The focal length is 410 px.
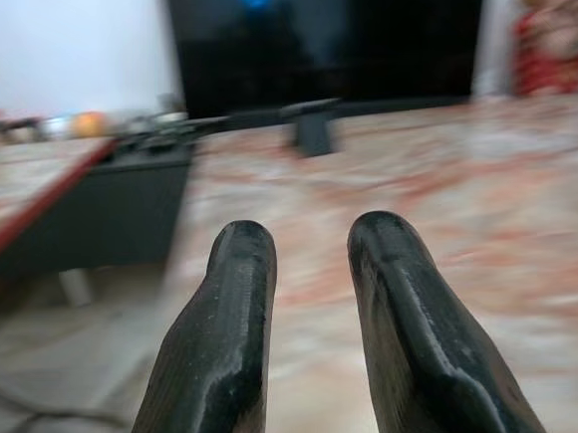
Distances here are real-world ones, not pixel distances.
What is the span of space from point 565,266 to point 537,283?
3.5cm

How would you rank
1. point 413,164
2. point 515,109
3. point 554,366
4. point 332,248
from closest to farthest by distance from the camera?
point 554,366 < point 332,248 < point 413,164 < point 515,109

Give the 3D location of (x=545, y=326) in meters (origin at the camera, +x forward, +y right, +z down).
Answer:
(0.252, 0.160, 0.069)

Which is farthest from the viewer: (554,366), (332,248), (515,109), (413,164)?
(515,109)

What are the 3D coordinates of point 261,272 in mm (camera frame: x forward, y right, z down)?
(78, -5, 11)

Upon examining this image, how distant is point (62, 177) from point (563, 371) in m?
0.708

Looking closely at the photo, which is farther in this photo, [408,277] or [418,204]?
[418,204]

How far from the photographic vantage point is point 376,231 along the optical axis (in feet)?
0.301

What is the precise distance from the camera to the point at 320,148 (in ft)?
2.029

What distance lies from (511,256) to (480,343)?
1.000 ft

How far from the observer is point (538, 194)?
42.5 cm

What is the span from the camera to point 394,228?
3.59 inches

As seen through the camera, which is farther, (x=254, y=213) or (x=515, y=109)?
(x=515, y=109)

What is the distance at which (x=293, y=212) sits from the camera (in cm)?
43.6

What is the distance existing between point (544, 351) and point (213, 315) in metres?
0.242

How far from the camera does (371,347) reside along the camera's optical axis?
3.33 inches

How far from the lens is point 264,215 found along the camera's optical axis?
0.437 m

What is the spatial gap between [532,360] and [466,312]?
0.207m

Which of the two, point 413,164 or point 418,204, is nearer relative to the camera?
point 418,204

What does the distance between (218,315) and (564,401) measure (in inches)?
8.65

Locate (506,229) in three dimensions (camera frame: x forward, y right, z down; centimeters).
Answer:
(36.6, 19.7, 1.2)

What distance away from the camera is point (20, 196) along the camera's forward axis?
0.557 meters

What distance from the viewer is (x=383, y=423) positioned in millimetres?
75
